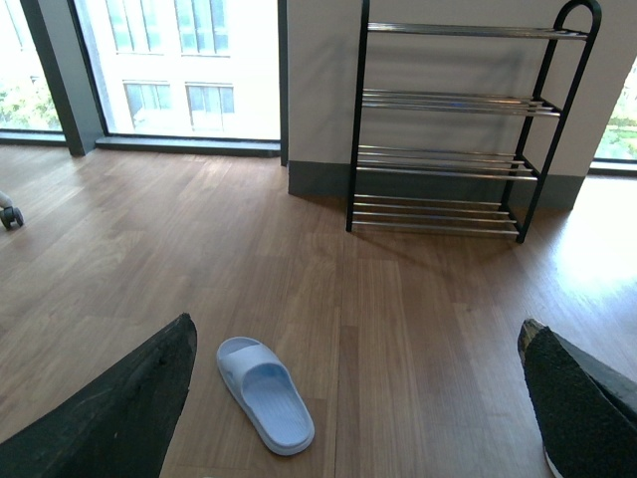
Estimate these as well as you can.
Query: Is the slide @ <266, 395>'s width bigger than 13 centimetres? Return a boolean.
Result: false
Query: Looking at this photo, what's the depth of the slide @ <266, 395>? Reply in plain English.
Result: In this image, the depth of the slide @ <266, 395> is roughly 63.8 centimetres.
